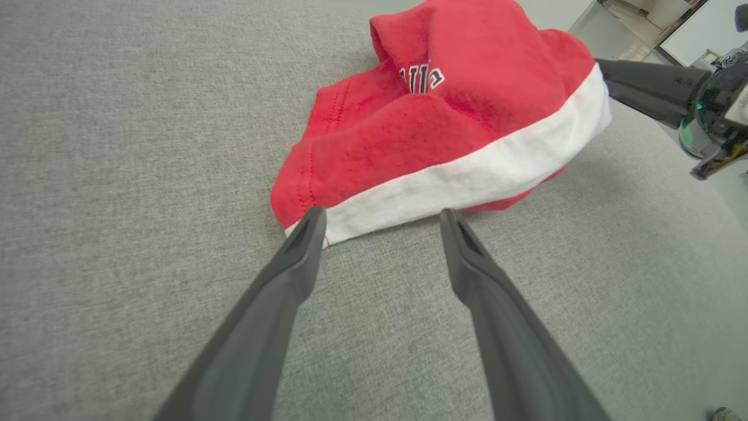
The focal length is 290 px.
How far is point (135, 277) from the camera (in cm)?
10.8
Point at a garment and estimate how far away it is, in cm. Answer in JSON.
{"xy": [438, 116], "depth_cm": 12.2}
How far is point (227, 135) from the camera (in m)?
0.154
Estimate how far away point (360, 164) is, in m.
0.125
